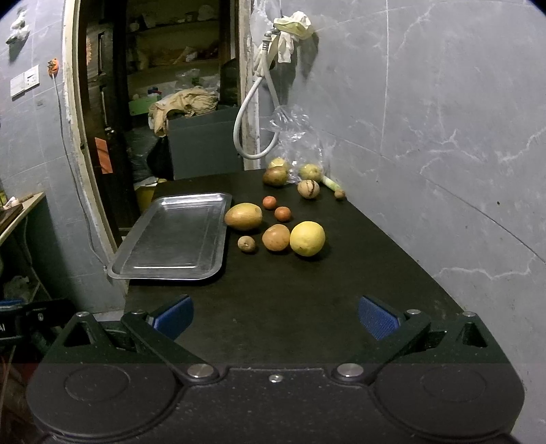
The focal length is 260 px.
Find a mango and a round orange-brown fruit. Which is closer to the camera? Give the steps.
Mango: pixel (243, 216), depth ≈ 46.0 cm
Round orange-brown fruit: pixel (275, 237), depth ≈ 41.6 cm
Depths: 41.6 < 46.0
Closer: round orange-brown fruit
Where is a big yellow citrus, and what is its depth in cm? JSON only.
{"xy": [307, 238], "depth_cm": 39.6}
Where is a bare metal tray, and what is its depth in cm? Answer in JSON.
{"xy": [174, 236], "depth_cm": 48.0}
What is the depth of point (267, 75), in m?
0.73
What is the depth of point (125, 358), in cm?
5.5
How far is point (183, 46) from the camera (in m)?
1.60
